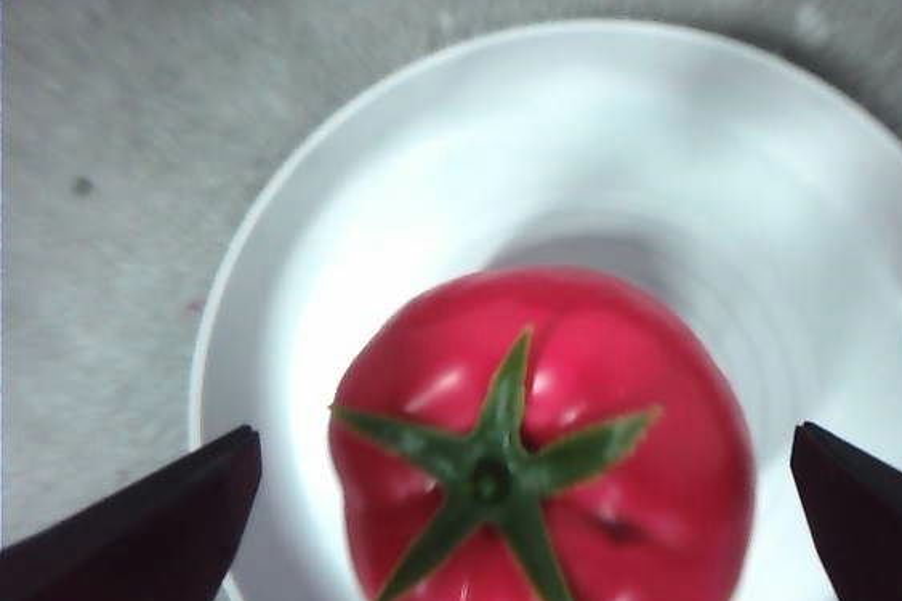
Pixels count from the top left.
Left or right of the claw is the tomato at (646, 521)?
Right

